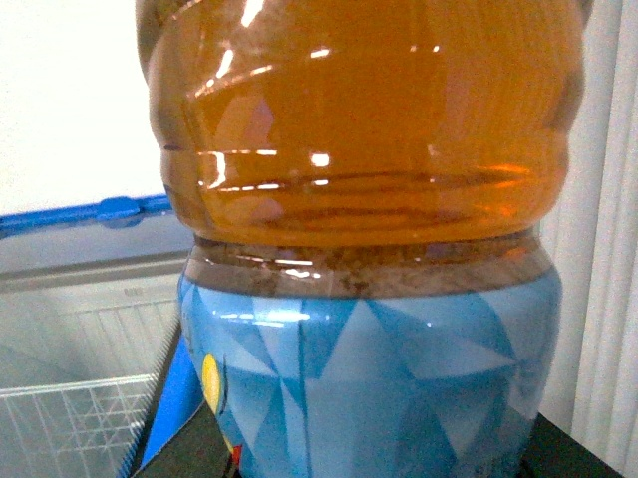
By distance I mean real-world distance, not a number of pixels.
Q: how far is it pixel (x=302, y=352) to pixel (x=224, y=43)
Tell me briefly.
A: Pixel (x=302, y=352) and pixel (x=224, y=43) are 6.5 cm apart.
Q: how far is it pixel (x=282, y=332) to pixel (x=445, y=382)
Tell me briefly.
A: Pixel (x=282, y=332) and pixel (x=445, y=382) are 2.6 cm apart.
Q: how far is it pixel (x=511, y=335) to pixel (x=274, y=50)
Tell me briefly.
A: Pixel (x=511, y=335) and pixel (x=274, y=50) are 6.9 cm apart.
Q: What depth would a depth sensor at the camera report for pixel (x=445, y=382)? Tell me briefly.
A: Pixel (x=445, y=382) has a depth from the camera of 6.1 cm.
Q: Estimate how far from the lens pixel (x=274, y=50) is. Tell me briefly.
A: Pixel (x=274, y=50) has a depth from the camera of 7.8 cm.
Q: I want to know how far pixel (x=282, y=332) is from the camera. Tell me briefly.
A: The photo places pixel (x=282, y=332) at a depth of 6.2 cm.
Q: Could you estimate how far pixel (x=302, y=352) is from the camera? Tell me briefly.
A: Along the camera's viewing axis, pixel (x=302, y=352) is 6.1 cm out.
